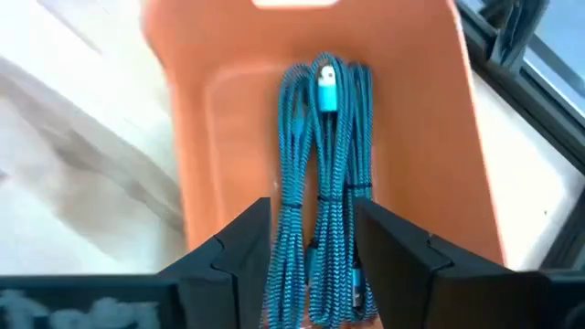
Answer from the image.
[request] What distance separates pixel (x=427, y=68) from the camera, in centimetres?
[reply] around 16 cm
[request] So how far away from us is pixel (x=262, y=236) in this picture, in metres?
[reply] around 0.08 m
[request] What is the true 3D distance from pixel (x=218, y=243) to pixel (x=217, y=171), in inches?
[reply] around 5 in
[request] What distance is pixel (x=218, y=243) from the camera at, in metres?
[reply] around 0.07 m
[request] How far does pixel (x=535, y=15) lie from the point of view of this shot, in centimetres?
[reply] around 20 cm
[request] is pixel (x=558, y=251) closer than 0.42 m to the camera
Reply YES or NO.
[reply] YES
